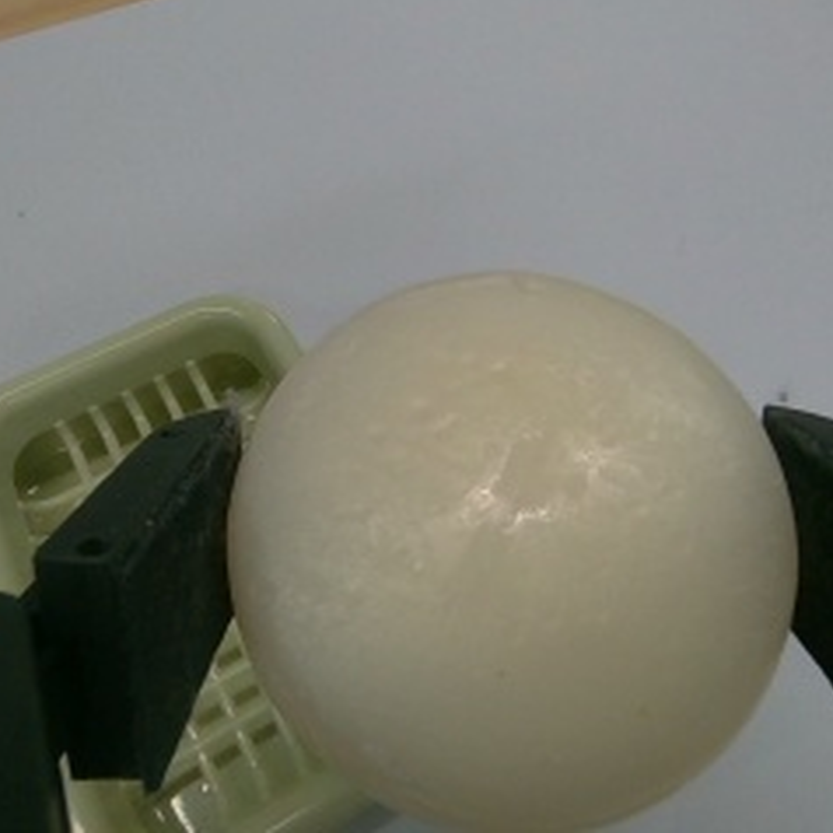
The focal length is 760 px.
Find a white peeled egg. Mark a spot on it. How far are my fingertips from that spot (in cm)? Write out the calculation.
Where the fingertips would meet: pixel (489, 456), depth ≈ 11.2 cm
White peeled egg: pixel (516, 530), depth ≈ 7.3 cm
Ahead = object depth − fingertip depth = 7.3 − 11.2 = -3.9 cm
Right of the fingertips ≈ -0.1 cm
Down from the fingertips ≈ 0.5 cm
Straight-line distance = √(ahead² + right² + down²) = √((-3.9)² + (-0.1)² + 0.5²) = 3.9 cm
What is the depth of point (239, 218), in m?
0.243
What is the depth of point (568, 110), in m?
0.269
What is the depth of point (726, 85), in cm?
27.6
